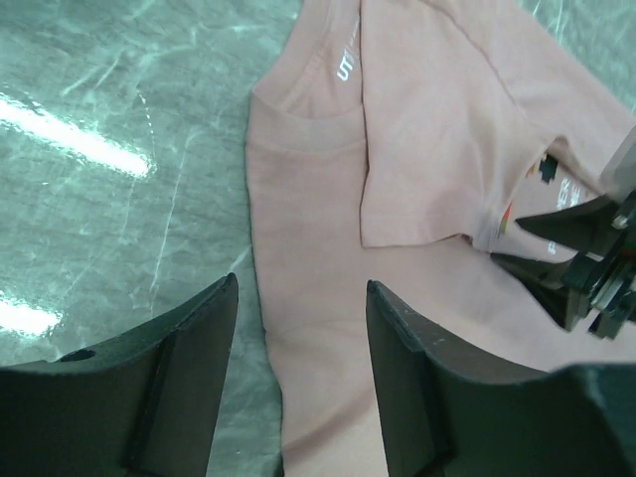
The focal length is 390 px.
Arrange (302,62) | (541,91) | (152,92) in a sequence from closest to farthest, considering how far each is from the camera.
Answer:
(152,92) < (302,62) < (541,91)

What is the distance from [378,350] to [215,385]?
0.170ft

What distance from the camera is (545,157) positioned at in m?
0.39

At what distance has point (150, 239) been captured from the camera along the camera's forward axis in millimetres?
224

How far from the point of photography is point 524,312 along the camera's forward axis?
381 mm

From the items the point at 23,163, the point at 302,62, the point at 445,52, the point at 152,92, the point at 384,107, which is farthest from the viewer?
the point at 445,52

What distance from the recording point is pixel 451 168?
1.048ft

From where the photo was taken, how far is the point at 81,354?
0.08 metres

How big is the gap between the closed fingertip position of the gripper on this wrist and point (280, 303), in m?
0.11

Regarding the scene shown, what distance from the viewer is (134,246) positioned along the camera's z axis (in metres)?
0.22

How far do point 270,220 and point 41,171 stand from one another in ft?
0.42

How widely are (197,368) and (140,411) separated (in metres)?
0.03

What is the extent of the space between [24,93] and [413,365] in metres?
0.23

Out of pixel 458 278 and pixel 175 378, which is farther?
pixel 458 278

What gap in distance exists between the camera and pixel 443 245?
12.88 inches

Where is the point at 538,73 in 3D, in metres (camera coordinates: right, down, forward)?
(0.212, -0.161, 0.369)

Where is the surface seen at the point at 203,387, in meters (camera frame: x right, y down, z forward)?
(-0.032, 0.041, 0.108)

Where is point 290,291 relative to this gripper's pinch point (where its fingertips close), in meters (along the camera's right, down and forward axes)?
(-0.012, 0.016, 0.114)

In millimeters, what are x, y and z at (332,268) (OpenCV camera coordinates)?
(11, 20, 278)

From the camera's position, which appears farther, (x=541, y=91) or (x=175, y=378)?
(x=541, y=91)

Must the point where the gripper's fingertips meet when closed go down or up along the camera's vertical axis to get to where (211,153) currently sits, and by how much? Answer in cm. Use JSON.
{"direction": "up", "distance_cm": 7.1}

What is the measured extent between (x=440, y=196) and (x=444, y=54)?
0.11 metres

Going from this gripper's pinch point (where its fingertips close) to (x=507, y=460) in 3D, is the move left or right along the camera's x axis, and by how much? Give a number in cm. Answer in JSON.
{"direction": "right", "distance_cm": 2.9}

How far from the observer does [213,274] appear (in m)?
0.24

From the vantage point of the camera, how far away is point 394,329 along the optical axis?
9.7cm

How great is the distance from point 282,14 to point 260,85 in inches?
2.12

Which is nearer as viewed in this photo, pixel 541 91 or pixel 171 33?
pixel 171 33
